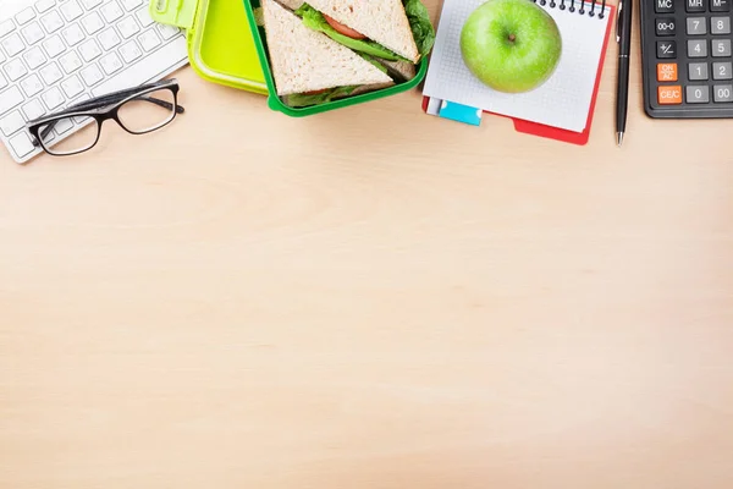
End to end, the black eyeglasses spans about 13.8 centimeters.
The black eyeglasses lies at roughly 102.1 centimeters from the camera.
